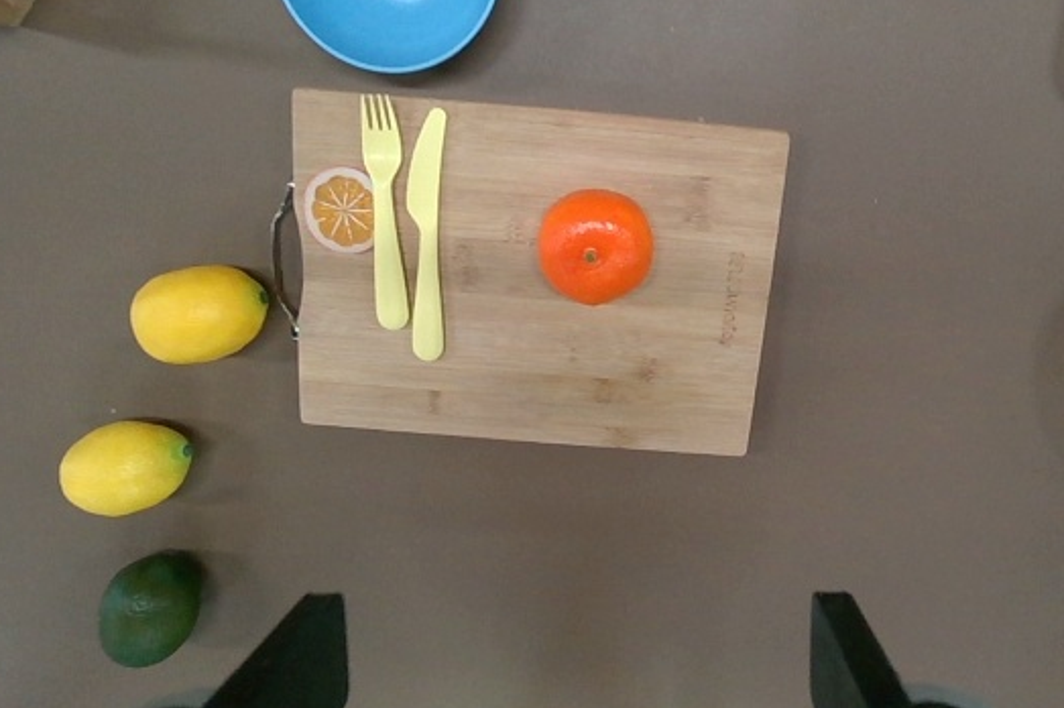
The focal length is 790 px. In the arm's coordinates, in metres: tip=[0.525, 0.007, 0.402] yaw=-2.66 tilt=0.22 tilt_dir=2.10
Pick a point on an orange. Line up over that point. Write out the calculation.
Orange: at (595, 247)
Going straight down, the gripper lands at: (608, 248)
Offset right in the picture: about -0.008 m
Offset up in the picture: about 0.001 m
Picture right, in the arm's axes = (cos(yaw), sin(yaw)) = (cos(-2.66), sin(-2.66)) = (-0.886, -0.463)
Picture up, in the arm's axes = (-sin(yaw), cos(yaw)) = (0.463, -0.886)
Move = offset right * picture right + offset up * picture up = -0.008 * (-0.886, -0.463) + 0.001 * (0.463, -0.886) = (0.008, 0.003) m
New position = tip + move = (0.525, 0.007) + (0.008, 0.003) = (0.533, 0.010) m
Distance to move = sqrt(0.008^2 + 0.003^2) = 0.009 m
Lined up before the move (within 0.02 m)? 0.009 < 0.02, so yes
